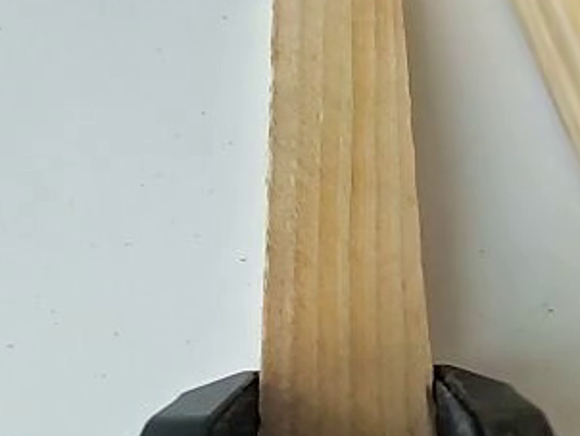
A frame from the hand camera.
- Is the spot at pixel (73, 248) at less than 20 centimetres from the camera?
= Yes
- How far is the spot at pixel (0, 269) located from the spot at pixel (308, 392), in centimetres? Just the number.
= 7.6
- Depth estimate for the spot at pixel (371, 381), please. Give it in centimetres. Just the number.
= 8.6
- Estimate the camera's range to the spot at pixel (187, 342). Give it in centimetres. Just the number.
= 11.3
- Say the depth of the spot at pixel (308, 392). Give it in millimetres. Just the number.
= 87
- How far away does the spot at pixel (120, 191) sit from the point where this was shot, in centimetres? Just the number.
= 13.4
